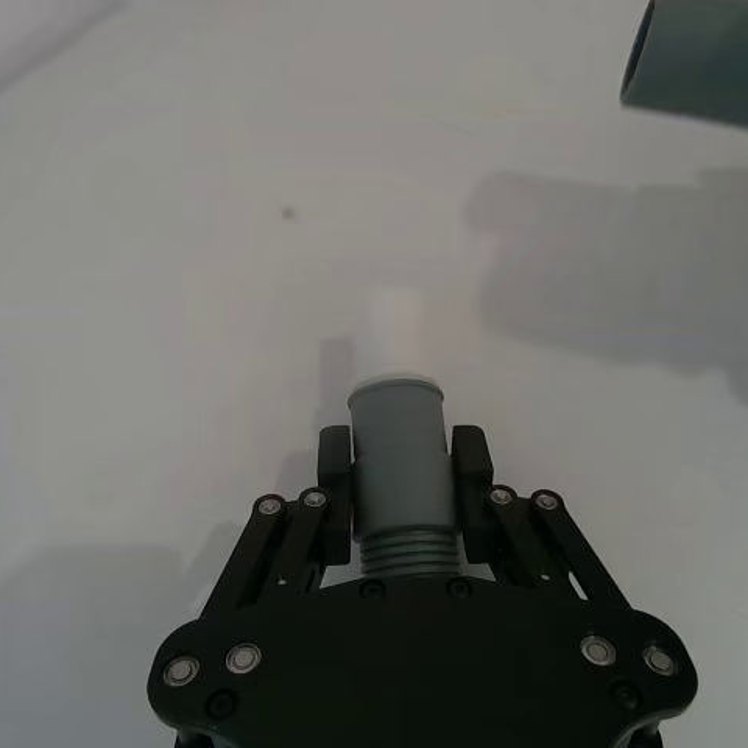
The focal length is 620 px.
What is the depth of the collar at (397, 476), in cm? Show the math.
Actual size ≈ 2.4 cm
Edge pixels: (355, 480), (451, 472)
Size in pixels = √((451 - 355)² + (480 - 472)²) = 96 px
Depth = focal length · actual size / size in pixels = 620 · 2.4 / 96 = 15.5 cm
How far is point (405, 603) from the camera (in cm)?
10.8
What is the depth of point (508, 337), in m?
0.185
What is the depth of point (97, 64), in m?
0.244
